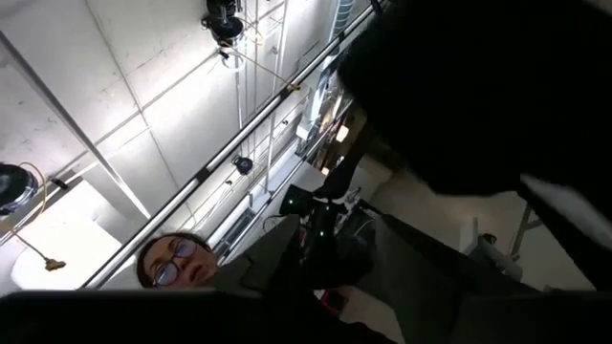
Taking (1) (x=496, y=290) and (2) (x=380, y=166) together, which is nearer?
(1) (x=496, y=290)

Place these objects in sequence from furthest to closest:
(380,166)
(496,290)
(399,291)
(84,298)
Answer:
(380,166) > (399,291) > (496,290) > (84,298)

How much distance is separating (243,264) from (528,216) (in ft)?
11.239

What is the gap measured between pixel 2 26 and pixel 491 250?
3.486 meters

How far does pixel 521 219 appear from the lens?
2.865 metres

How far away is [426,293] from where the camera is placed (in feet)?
0.223

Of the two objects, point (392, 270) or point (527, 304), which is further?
point (392, 270)

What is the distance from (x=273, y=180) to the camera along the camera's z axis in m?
6.518

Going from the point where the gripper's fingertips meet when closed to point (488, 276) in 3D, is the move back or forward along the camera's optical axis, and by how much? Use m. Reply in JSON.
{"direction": "back", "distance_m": 0.049}

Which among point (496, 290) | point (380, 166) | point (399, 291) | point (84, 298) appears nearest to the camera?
point (84, 298)

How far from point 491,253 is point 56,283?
167.59 inches

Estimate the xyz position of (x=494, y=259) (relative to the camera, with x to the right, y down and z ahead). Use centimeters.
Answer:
(90.0, 41.1, 145.7)

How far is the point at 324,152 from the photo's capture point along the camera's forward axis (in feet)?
20.475

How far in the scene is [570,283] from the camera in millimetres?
1855

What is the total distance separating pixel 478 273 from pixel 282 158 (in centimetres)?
641.3

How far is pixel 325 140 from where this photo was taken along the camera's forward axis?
622.7cm

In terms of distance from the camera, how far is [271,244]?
8.1 centimetres

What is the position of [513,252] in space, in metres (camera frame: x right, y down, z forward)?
(1.770, 0.680, 2.611)

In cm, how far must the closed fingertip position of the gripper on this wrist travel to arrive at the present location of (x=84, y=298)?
8.2

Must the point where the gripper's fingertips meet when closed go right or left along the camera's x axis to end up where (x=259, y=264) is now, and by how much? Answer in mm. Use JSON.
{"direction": "left", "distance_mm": 21}

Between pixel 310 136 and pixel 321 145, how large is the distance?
30.3 centimetres

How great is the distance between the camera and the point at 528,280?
222.1 cm

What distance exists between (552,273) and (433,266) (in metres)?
2.640

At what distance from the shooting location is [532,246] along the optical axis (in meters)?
2.443

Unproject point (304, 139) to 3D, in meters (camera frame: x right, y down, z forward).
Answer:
(-0.040, -0.675, 6.223)

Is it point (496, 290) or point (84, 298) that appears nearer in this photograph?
point (84, 298)

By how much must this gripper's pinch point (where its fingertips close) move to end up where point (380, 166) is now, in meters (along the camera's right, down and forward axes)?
(1.264, -0.135, 5.225)
